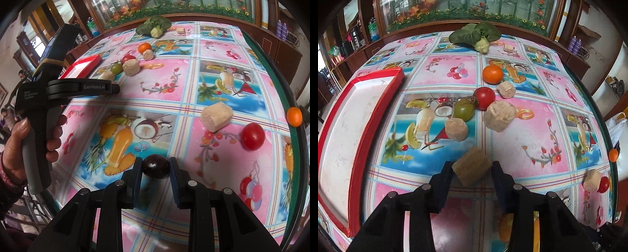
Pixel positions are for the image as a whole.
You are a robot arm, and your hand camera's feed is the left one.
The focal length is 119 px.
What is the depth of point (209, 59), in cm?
20.4
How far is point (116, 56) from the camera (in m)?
0.312
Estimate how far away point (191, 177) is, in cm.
11.3
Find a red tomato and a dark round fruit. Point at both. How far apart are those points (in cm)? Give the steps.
Red tomato: at (252, 139), depth ≈ 9.4 cm
Dark round fruit: at (156, 170), depth ≈ 10.3 cm
Gap across the image ≈ 10.6 cm
Depth gap = 10.3 - 9.4 = 0.9 cm
Distance = √(gap across the image² + depth gap²) = √(10.6² + 0.9²) = 10.6 cm
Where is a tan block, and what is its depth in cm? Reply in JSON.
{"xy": [216, 116], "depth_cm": 11.1}
